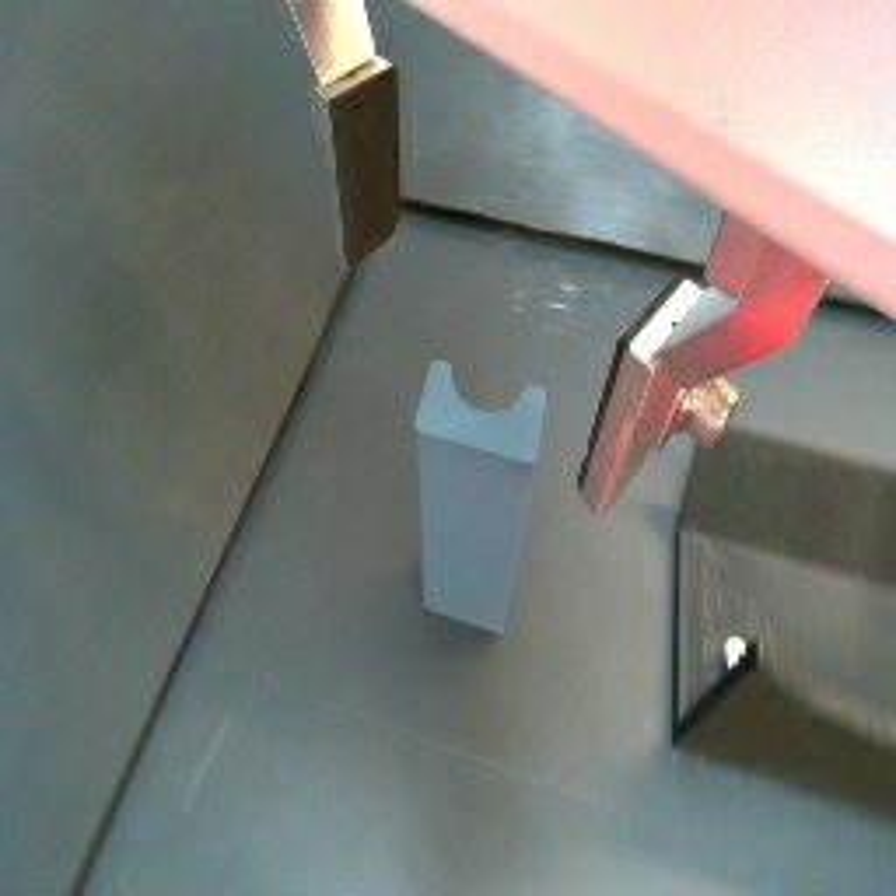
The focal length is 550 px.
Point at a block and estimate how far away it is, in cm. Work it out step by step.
Position in the image: (477, 467)
Opposite edges: (422, 489), (525, 507)
Span in pixels = √((525 - 422)² + (507 - 489)²) = 105 px
Actual span ≈ 3.6 cm
Depth = focal length · actual span / span in pixels = 550 · 3.6 / 105 = 18.9 cm
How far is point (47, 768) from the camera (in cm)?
19.5
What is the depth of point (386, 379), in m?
0.31
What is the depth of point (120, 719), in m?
0.21
